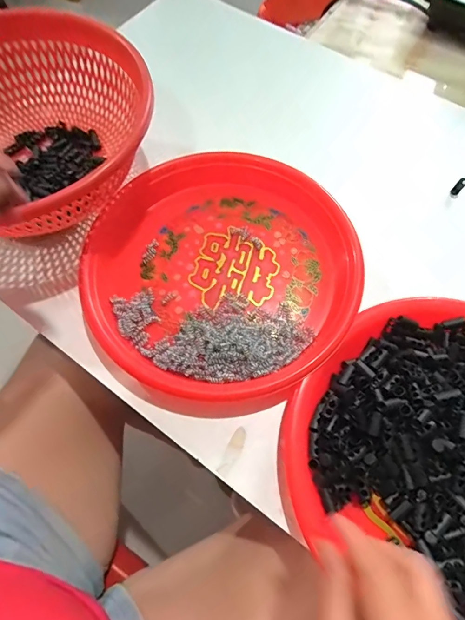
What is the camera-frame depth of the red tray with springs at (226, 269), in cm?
35.9
